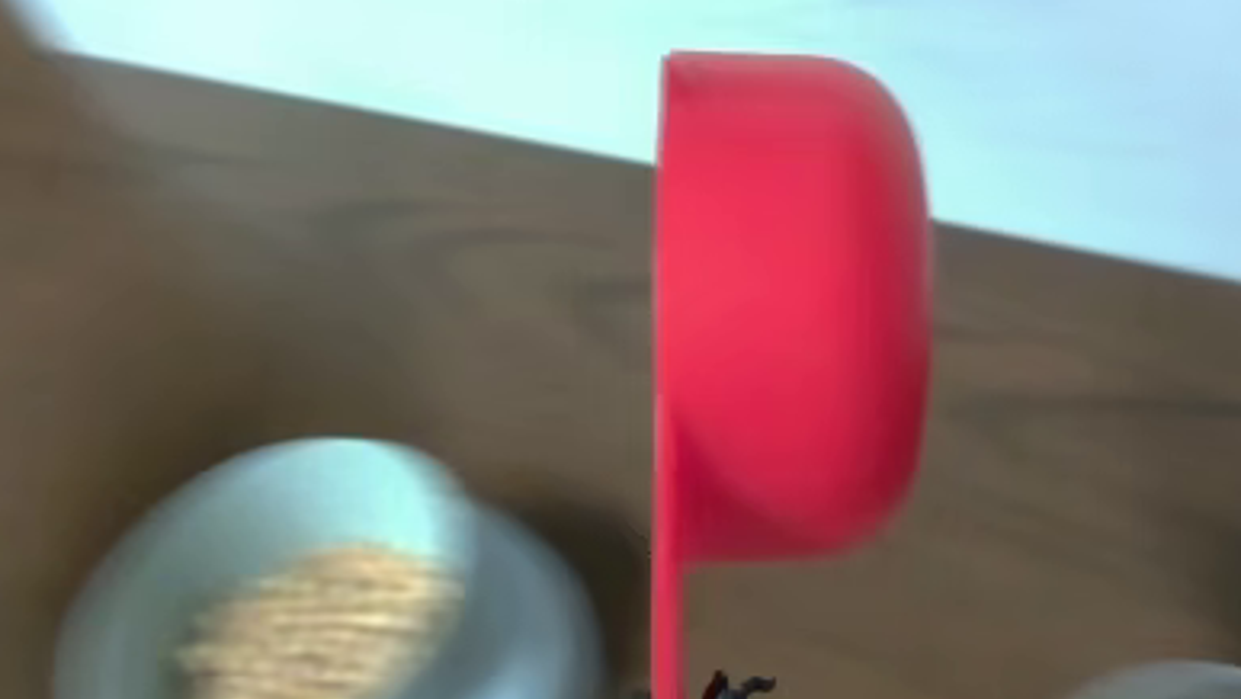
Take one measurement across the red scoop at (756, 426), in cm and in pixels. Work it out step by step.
Physical size: about 2.7 cm
Edge pixels: (656, 425), (919, 428)
Apparent size = sqrt((919 - 656)^2 + (428 - 425)^2) = 263 px
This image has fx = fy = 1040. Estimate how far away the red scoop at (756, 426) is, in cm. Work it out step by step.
Depth = focal length * physical size / apparent size = 1040 * 2.7 / 263 = 10.7 cm
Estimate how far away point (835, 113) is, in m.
0.109
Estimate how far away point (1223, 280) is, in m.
0.424
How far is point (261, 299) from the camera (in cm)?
58.0
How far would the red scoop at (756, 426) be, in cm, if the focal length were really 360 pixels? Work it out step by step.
Depth = focal length * physical size / apparent size = 360 * 2.7 / 263 = 3.7 cm
